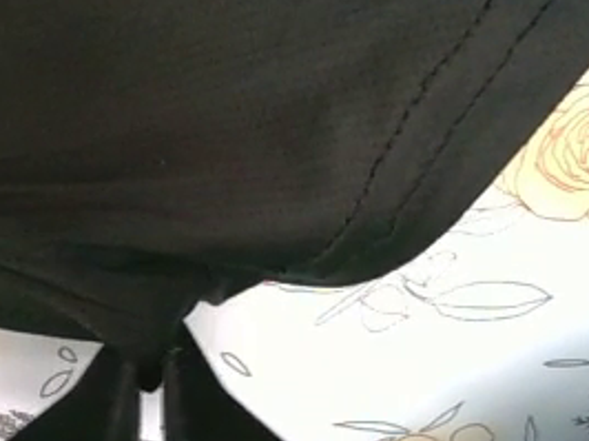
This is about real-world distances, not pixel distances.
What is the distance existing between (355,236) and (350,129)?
1.8cm

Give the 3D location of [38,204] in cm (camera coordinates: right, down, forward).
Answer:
(-4.0, -0.2, 13.2)

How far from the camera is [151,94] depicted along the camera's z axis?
12.7cm

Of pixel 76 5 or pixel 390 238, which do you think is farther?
pixel 390 238

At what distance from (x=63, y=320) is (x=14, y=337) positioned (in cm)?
1.0

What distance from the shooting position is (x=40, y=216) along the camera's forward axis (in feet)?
0.436

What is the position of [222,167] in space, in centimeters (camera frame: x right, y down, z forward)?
(-1.1, -0.8, 13.5)

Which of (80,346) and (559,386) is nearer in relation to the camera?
(80,346)

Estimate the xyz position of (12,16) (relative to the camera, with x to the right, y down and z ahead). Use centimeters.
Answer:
(-4.0, -2.9, 11.8)

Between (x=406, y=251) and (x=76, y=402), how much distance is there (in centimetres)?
6.6

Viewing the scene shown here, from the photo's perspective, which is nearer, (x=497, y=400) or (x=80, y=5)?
(x=80, y=5)

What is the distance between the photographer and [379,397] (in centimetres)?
16.5

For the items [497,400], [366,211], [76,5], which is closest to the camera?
[76,5]

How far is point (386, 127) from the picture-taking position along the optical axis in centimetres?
13.6

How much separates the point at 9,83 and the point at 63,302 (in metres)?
0.038

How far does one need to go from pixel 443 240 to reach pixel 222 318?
0.039 metres

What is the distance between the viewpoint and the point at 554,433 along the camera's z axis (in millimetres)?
176

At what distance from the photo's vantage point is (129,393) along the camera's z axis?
0.401 ft

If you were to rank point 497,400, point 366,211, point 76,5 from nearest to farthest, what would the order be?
point 76,5
point 366,211
point 497,400

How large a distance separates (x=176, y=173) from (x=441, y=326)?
0.186ft

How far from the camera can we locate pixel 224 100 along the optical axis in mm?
130

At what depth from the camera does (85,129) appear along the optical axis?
0.417ft

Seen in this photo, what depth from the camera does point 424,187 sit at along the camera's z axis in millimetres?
141
